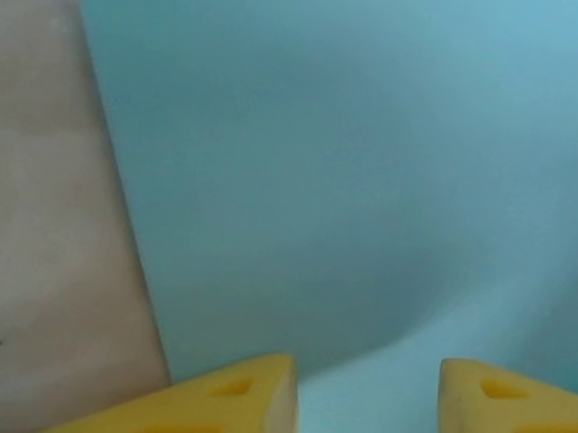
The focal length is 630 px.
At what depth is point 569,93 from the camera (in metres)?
0.107

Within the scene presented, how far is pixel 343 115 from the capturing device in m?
0.086

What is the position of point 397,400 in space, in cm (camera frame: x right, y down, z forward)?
(1.9, 3.1, 11.0)

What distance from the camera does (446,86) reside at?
0.093 meters

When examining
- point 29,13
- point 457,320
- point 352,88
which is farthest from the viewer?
point 457,320

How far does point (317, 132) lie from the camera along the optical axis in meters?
0.086

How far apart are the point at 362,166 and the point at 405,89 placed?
13 millimetres

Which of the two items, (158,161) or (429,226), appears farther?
(429,226)

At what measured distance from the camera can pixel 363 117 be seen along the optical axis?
8.8cm

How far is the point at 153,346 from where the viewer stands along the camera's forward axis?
0.084 metres

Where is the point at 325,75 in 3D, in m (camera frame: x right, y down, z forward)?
(0.005, -0.019, 0.083)

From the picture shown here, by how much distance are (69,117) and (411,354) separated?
68 millimetres

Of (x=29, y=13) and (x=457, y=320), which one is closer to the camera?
(x=29, y=13)

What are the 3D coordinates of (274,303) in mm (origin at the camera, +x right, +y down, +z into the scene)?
(-2, 12, 91)

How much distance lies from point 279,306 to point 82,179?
1.31 inches

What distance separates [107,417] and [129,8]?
0.046m

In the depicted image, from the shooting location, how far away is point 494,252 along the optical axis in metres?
0.110

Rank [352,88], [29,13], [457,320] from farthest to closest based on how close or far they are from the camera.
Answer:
[457,320]
[352,88]
[29,13]

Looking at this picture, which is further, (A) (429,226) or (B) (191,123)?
(A) (429,226)

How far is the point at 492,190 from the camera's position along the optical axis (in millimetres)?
105

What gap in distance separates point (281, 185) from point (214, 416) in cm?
3.0

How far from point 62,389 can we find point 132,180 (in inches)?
1.05

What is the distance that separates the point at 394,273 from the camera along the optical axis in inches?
3.95
